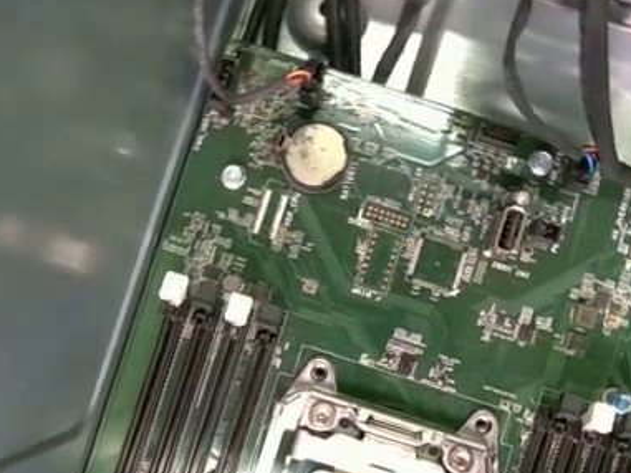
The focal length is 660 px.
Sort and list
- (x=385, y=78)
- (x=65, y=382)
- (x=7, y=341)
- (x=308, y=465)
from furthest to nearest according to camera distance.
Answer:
(x=385, y=78)
(x=308, y=465)
(x=65, y=382)
(x=7, y=341)

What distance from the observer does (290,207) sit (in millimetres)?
217

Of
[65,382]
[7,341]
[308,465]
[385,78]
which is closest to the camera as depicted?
[7,341]

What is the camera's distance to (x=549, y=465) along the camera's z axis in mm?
203

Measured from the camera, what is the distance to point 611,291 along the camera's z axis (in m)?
0.211

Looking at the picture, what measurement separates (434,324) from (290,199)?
0.062 m

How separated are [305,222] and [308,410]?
0.061 metres

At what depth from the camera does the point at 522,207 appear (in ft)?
0.671

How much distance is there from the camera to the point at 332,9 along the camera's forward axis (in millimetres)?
235

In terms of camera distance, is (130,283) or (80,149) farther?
(130,283)

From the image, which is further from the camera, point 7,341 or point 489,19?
point 489,19

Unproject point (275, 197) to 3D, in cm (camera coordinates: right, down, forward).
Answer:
(-1.3, -1.2, 21.8)

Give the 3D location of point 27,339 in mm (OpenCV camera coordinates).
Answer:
(-65, 23, 148)

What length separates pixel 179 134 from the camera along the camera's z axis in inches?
8.43

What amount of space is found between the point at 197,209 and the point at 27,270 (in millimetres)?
84

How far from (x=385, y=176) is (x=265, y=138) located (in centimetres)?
4.1

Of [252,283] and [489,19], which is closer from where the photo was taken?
[252,283]

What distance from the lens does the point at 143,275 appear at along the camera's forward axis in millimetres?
215

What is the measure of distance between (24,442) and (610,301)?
18.0 centimetres

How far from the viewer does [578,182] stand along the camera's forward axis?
20.4 cm

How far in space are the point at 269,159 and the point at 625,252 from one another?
121 millimetres

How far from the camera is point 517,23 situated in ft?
0.771

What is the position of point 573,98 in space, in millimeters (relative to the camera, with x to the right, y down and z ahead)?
(91, -48, 234)
